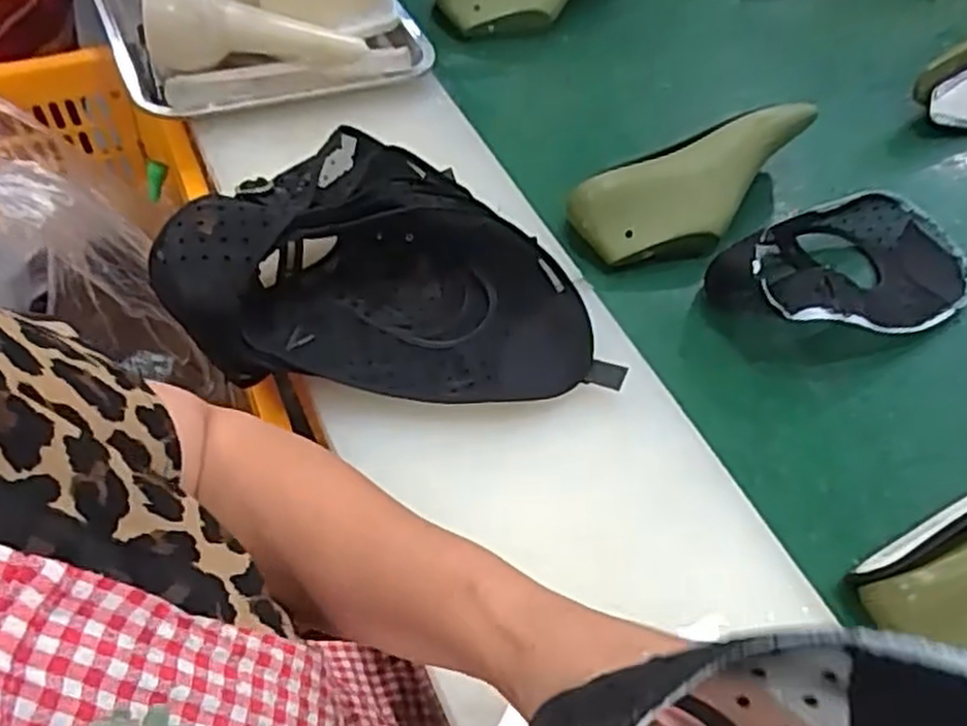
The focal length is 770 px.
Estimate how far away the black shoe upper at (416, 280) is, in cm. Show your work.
Edge pixels: (148, 259), (585, 302)
Physical size ~ 32.7 cm
Size in pixels = sqrt((585 - 148)**2 + (302 - 259)**2) = 439 px
Depth = focal length * physical size / size in pixels = 770 * 32.7 / 439 = 57.4 cm
